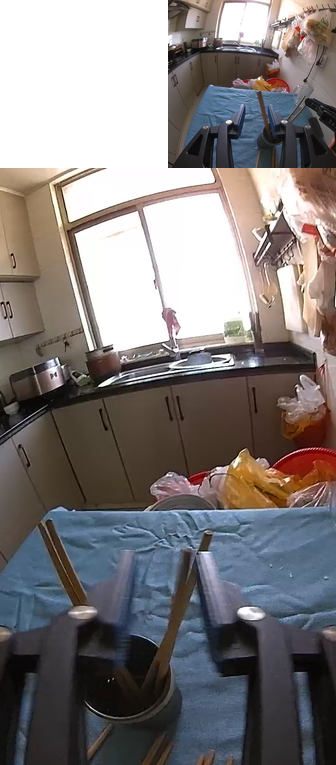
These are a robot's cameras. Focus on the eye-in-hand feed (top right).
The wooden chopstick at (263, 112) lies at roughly 0.210 metres from the camera.
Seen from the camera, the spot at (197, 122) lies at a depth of 0.268 metres.
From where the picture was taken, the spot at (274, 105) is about 0.451 metres away.
